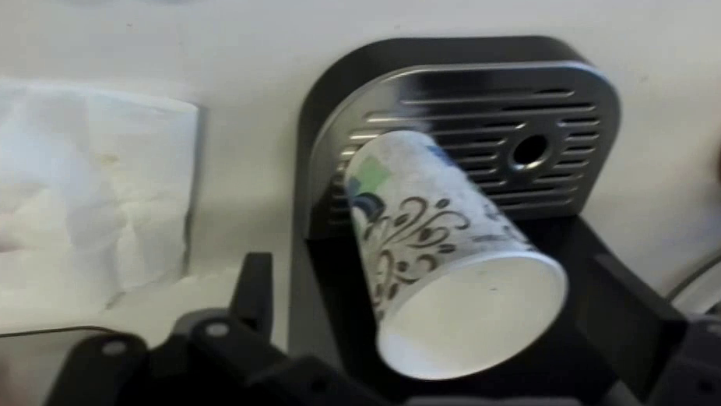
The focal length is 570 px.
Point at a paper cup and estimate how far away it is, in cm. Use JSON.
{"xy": [437, 246], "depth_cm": 24.3}
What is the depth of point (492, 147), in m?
0.349
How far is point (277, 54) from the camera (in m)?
0.319
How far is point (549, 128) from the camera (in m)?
0.350
